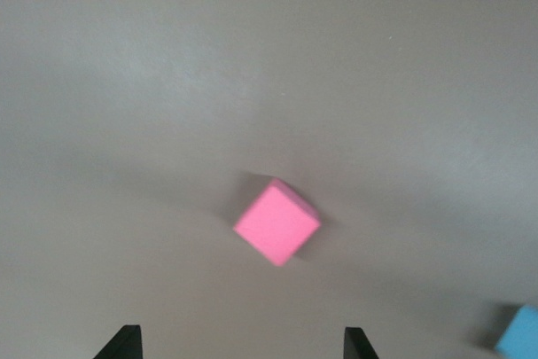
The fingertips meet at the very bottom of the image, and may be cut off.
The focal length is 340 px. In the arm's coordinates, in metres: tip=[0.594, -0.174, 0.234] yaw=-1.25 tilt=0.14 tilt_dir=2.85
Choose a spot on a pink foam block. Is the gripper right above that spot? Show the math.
Pink foam block: pixel (280, 221)
Where the gripper would land: (269, 242)
Gap right in the image ≈ 0.011 m
Gap up in the image ≈ 0.022 m
Image right, in the arm's axes = (cos(yaw), sin(yaw)) = (cos(-1.25), sin(-1.25)) = (0.315, -0.949)
Image up, in the arm's axes = (-sin(yaw), cos(yaw)) = (0.949, 0.315)
Move = gap right · image right + gap up · image up = 0.011 · (0.315, -0.949) + 0.022 · (0.949, 0.315) = (0.024, -0.004) m
New position = tip + move = (0.594, -0.174) + (0.024, -0.004) = (0.618, -0.178) m
Length of the move = √(0.024² + (-0.004)²) = 0.024 m
Lined up (within 0.02 m)? 0.024 ≥ 0.02, so no
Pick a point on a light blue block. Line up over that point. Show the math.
Light blue block: pixel (520, 345)
Where the gripper would land: (269, 242)
Gap right in the image ≈ 0.275 m
Gap up in the image ≈ -0.128 m
Image right, in the arm's axes = (cos(yaw), sin(yaw)) = (cos(-1.25), sin(-1.25)) = (0.315, -0.949)
Image up, in the arm's axes = (-sin(yaw), cos(yaw)) = (0.949, 0.315)
Move = gap right · image right + gap up · image up = 0.275 · (0.315, -0.949) + (-0.128) · (0.949, 0.315) = (-0.035, -0.301) m
New position = tip + move = (0.594, -0.174) + (-0.035, -0.301) = (0.559, -0.475) m
Length of the move = √((-0.035)² + (-0.301)²) = 0.303 m
Lined up before the move (within 0.02 m)? 0.303 ≥ 0.02, so no
